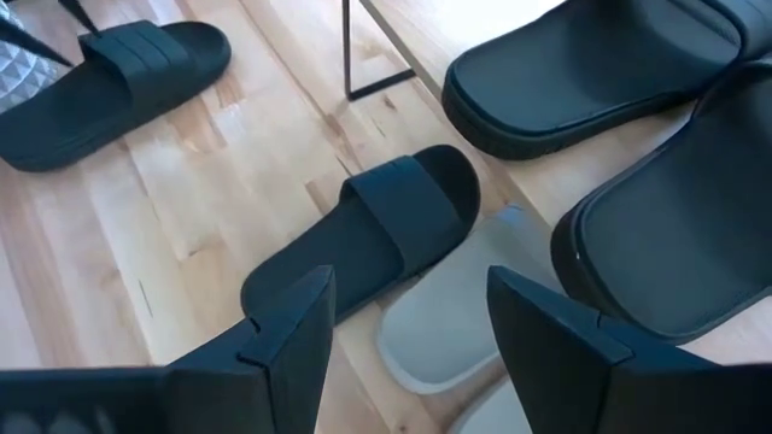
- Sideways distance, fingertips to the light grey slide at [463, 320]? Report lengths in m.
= right 0.05
